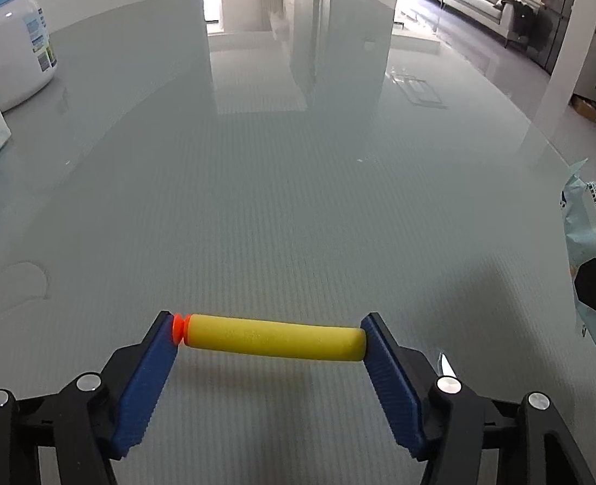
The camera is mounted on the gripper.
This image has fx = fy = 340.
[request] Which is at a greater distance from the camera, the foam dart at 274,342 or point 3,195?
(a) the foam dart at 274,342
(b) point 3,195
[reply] b
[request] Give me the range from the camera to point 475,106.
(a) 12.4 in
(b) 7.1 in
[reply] a
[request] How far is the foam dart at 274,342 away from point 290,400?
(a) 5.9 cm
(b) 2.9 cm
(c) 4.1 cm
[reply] c
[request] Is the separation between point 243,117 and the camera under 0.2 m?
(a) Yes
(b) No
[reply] b
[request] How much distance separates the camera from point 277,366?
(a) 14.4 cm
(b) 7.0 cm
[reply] a
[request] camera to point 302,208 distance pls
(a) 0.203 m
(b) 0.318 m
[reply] a
